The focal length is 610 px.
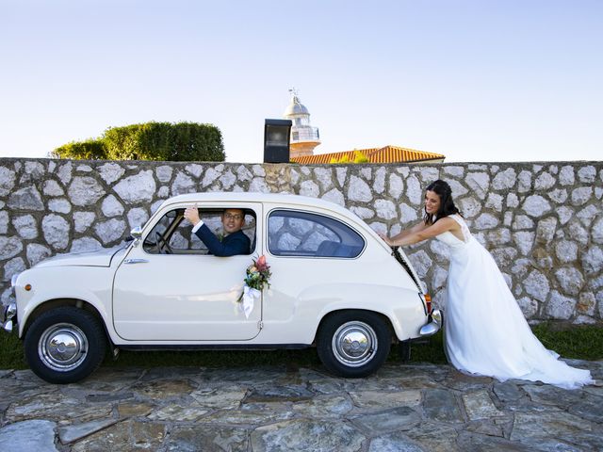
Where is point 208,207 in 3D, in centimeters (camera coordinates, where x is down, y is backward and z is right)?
(-17, -568, -87)

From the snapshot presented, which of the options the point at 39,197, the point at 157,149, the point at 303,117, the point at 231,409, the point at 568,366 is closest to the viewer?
the point at 231,409

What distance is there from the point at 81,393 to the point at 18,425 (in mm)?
763

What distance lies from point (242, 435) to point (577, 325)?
5532 mm

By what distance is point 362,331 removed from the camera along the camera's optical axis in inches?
219

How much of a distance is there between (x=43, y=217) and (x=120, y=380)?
3.14m

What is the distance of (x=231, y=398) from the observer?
5211 millimetres

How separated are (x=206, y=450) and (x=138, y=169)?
472cm

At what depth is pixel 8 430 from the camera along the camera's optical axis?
4426mm

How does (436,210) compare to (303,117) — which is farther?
(303,117)

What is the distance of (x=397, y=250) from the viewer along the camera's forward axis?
6.00m

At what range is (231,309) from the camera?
5.41 meters

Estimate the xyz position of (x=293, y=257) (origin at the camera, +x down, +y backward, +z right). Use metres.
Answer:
(0.29, -5.57, -0.07)

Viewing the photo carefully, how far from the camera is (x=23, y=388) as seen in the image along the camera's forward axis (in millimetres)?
5465

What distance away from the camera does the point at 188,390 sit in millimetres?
5441

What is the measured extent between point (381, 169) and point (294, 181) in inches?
46.6

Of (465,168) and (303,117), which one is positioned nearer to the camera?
(465,168)

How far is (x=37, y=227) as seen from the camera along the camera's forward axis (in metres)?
7.87

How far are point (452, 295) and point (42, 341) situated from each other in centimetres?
399

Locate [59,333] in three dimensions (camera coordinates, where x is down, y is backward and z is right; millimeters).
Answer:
(951, -5355, -2129)

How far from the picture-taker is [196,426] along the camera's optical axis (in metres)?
4.57

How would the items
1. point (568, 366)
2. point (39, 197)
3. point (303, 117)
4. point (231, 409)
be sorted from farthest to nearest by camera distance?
point (303, 117), point (39, 197), point (568, 366), point (231, 409)

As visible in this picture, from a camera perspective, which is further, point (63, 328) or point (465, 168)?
point (465, 168)
